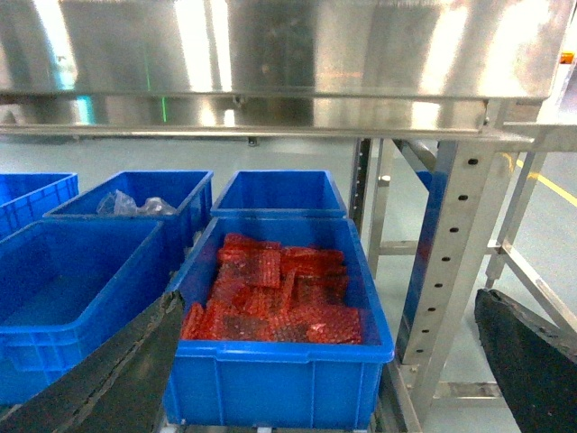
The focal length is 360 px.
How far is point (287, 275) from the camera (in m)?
0.79
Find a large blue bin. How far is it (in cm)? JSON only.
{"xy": [267, 193], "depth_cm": 133.8}
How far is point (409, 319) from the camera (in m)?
0.60
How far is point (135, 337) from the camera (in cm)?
7.8
